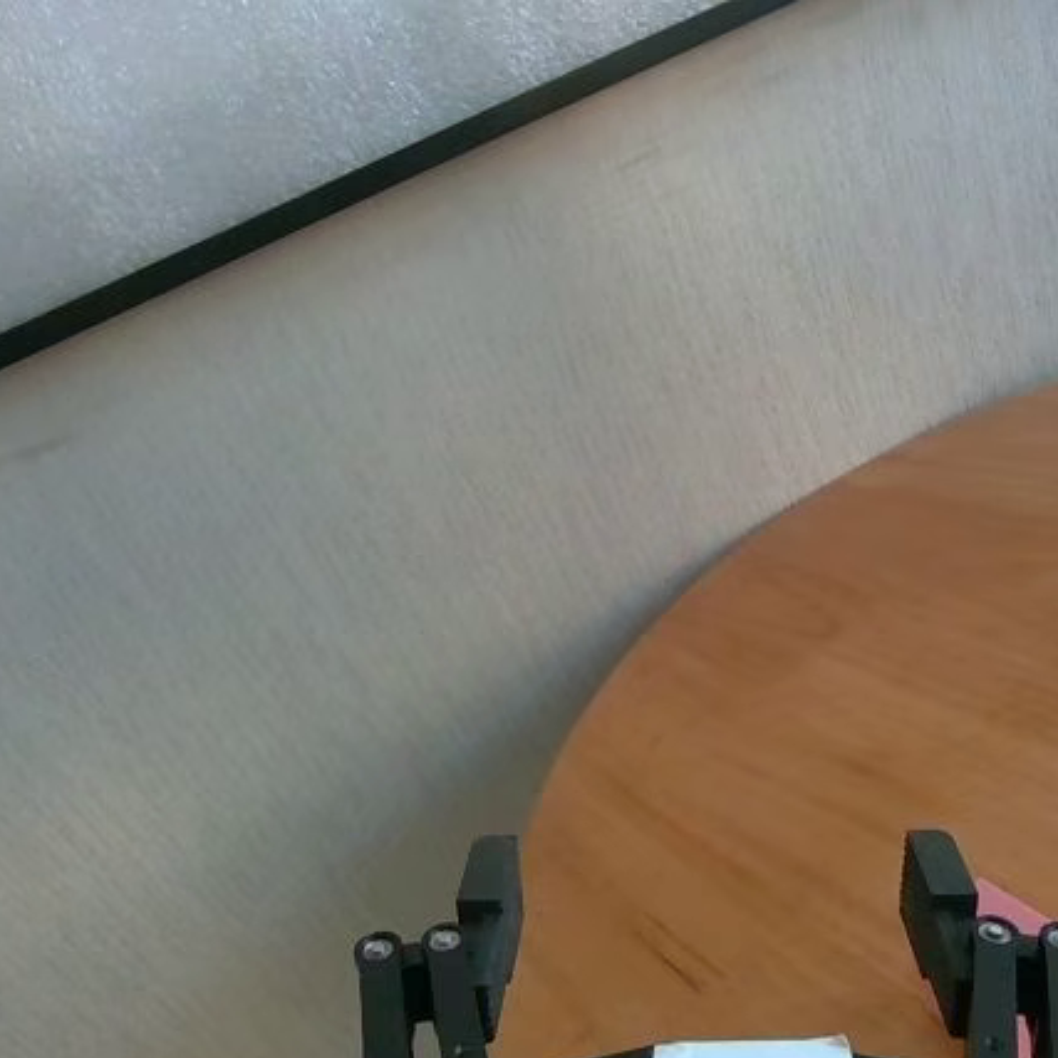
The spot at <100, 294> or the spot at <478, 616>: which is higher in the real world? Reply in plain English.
It's the spot at <100, 294>.

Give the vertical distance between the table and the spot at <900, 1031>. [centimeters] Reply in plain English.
Its height is 0.0 centimeters.

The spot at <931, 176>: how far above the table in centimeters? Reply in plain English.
It's 13.2 centimeters up.

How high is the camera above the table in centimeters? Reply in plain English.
It's 25.7 centimeters up.

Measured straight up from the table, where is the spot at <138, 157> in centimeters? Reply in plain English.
It's 28.6 centimeters up.

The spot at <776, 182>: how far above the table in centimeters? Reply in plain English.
It's 16.5 centimeters up.

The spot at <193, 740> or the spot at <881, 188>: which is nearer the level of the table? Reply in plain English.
It's the spot at <193, 740>.

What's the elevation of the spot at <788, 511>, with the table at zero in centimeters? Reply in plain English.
Its height is 0.0 centimeters.

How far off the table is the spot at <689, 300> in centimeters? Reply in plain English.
It's 13.2 centimeters up.

